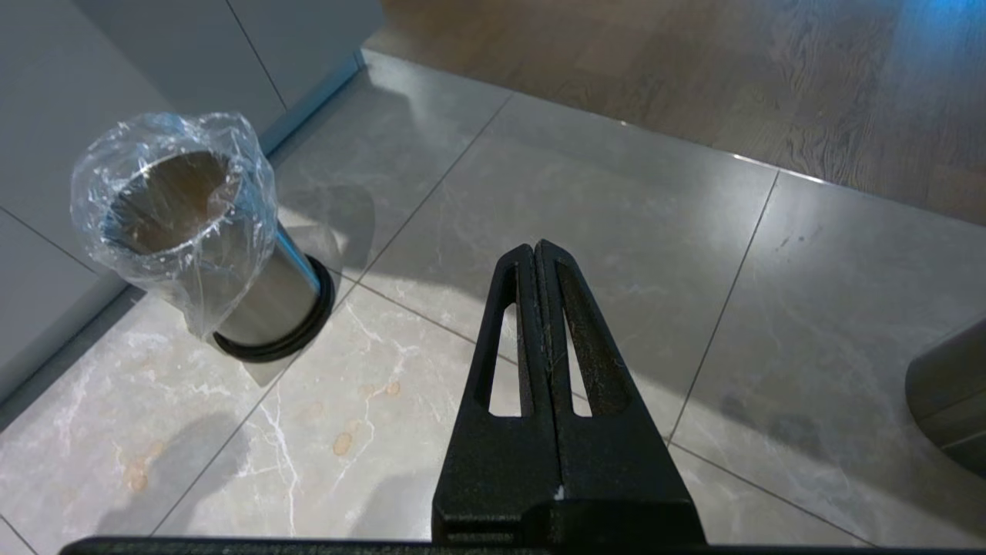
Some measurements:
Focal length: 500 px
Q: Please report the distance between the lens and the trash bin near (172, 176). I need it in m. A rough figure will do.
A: 0.72 m
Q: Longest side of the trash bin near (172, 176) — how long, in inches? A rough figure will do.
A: 16 in
